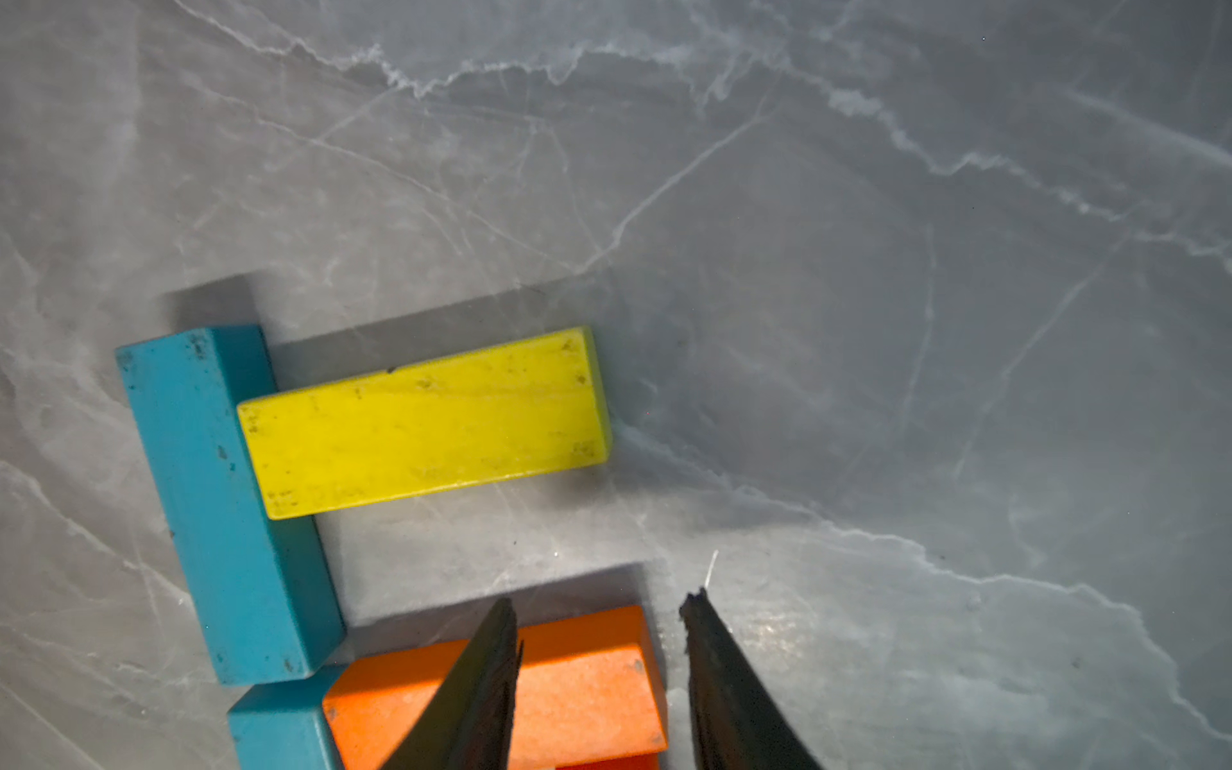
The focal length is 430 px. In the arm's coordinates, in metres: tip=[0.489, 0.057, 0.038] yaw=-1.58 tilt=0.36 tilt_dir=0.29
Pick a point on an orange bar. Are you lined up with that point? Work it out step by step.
Orange bar: at (579, 681)
Where the gripper would land: (615, 563)
Gap right in the image: about -0.007 m
Gap up in the image: about -0.023 m
Image right, in the arm's axes = (cos(yaw), sin(yaw)) = (cos(-1.58), sin(-1.58)) = (-0.009, -1.000)
Image up, in the arm's axes = (-sin(yaw), cos(yaw)) = (1.000, -0.009)
Move = gap right * image right + gap up * image up = -0.007 * (-0.009, -1.000) + (-0.023) * (1.000, -0.009) = (-0.023, 0.007) m
New position = tip + move = (0.489, 0.057) + (-0.023, 0.007) = (0.466, 0.064) m
Length of the move = sqrt((-0.023)^2 + 0.007^2) = 0.024 m
Lined up (within 0.02 m)? 0.024 >= 0.02, so no
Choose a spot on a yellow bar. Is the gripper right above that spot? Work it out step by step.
Yellow bar: at (427, 419)
Where the gripper would land: (615, 563)
Gap right in the image: about -0.043 m
Gap up in the image: about 0.040 m
Image right, in the arm's axes = (cos(yaw), sin(yaw)) = (cos(-1.58), sin(-1.58)) = (-0.009, -1.000)
Image up, in the arm's axes = (-sin(yaw), cos(yaw)) = (1.000, -0.009)
Move = gap right * image right + gap up * image up = -0.043 * (-0.009, -1.000) + 0.040 * (1.000, -0.009) = (0.040, 0.043) m
New position = tip + move = (0.489, 0.057) + (0.040, 0.043) = (0.529, 0.100) m
Length of the move = sqrt(0.040^2 + 0.043^2) = 0.059 m
Lined up (within 0.02 m)? 0.059 >= 0.02, so no
